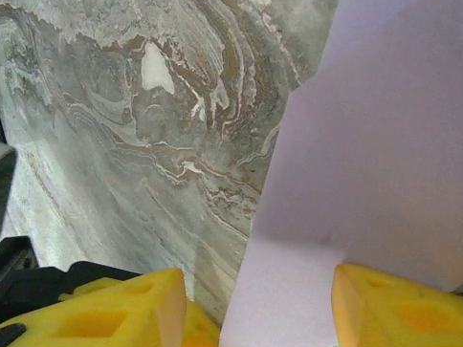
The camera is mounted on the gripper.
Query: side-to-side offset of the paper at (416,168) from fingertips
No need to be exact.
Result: 0.03 m to the right
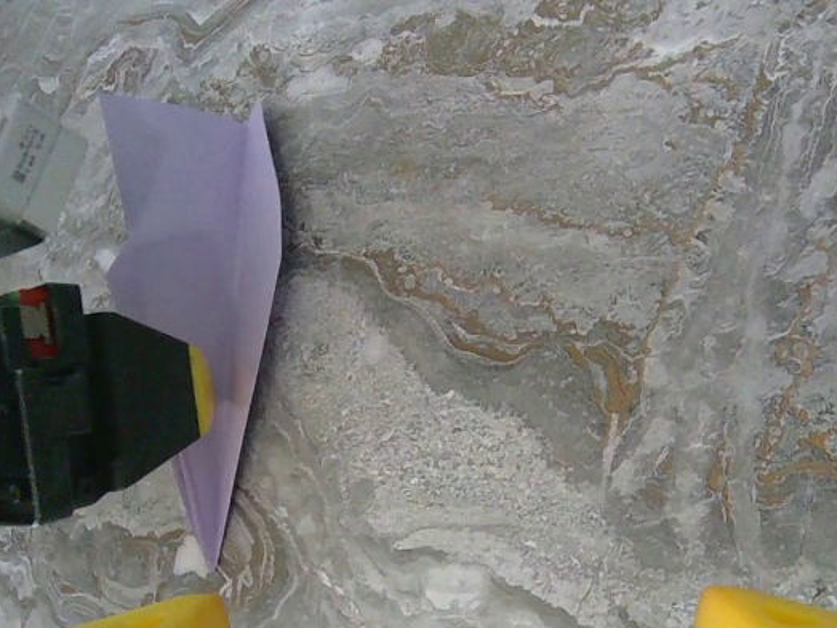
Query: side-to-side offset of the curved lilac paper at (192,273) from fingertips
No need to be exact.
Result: 0.12 m to the left
